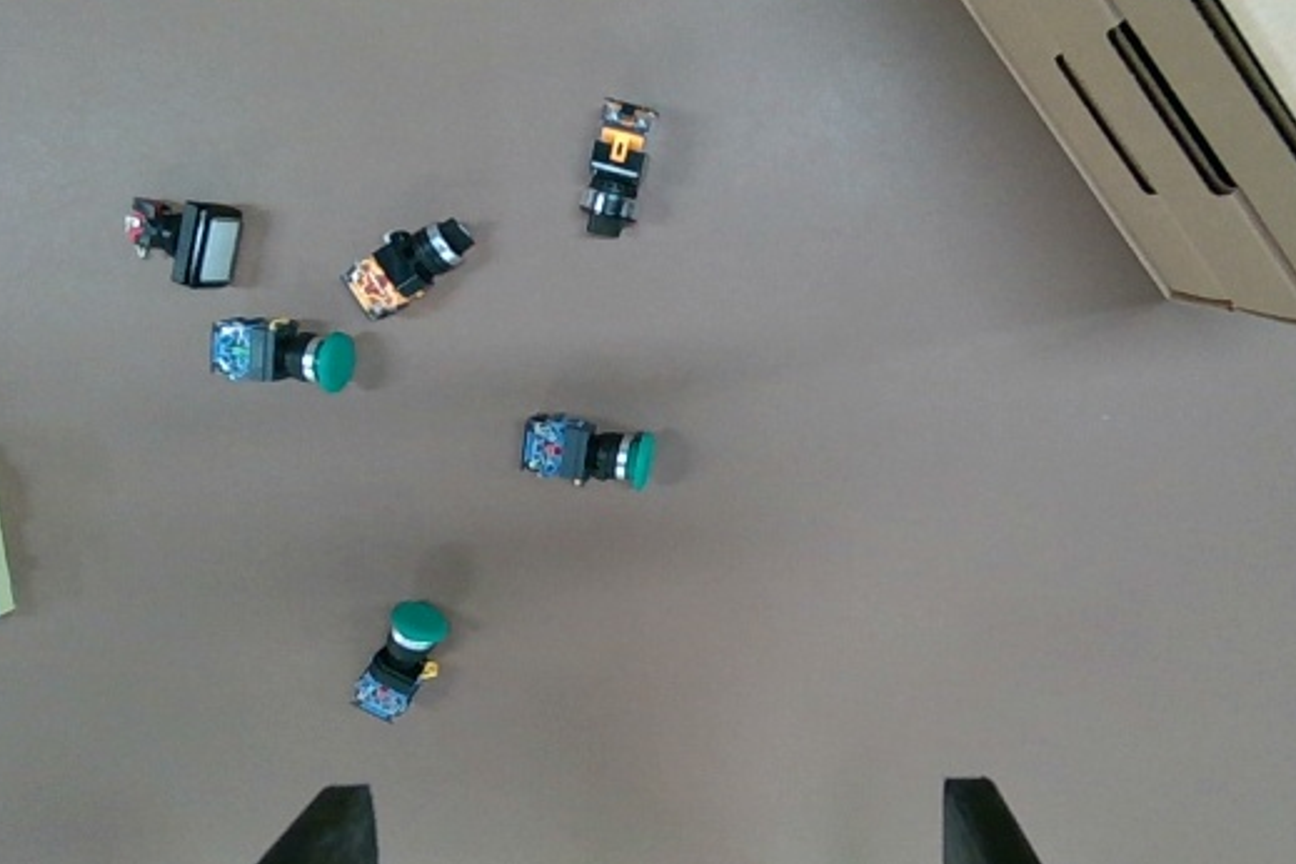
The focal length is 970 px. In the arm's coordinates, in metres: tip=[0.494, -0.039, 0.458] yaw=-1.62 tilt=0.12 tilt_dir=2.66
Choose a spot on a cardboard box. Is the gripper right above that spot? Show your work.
Cardboard box: pixel (1259, 36)
Going straight down, the gripper lands at: (736, 378)
Gap right in the image ~ 0.186 m
Gap up in the image ~ 0.155 m
Image right, in the arm's axes = (cos(yaw), sin(yaw)) = (cos(-1.62), sin(-1.62)) = (-0.049, -0.999)
Image up, in the arm's axes = (-sin(yaw), cos(yaw)) = (0.999, -0.049)
Move = gap right * image right + gap up * image up = 0.186 * (-0.049, -0.999) + 0.155 * (0.999, -0.049) = (0.146, -0.193) m
Target = tip + move = (0.494, -0.039) + (0.146, -0.193) = (0.640, -0.232) m
Length of the move = sqrt(0.146**2 + (-0.193)**2) = 0.242 m
Lined up (within 0.02 m)? 0.242 >= 0.02, so no
